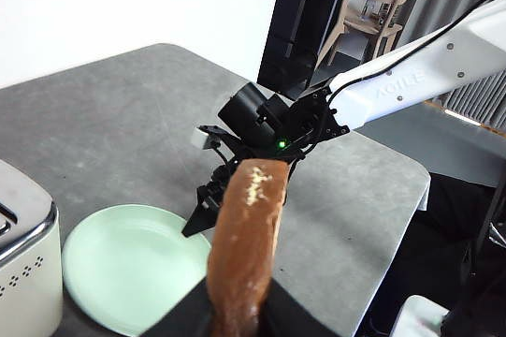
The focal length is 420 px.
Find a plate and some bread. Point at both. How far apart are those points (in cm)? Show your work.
Plate: at (131, 265), depth ~ 56.7 cm
Bread: at (245, 237), depth ~ 10.2 cm
Gap across the image ~ 16.5 cm
Depth gap = 56.7 - 10.2 = 46.5 cm
Total distance = sqrt(gap across the image**2 + depth gap**2) = sqrt(16.5**2 + 46.5**2) = 49.3 cm
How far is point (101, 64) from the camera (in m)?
0.99
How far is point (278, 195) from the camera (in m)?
0.11
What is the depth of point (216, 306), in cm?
10.0
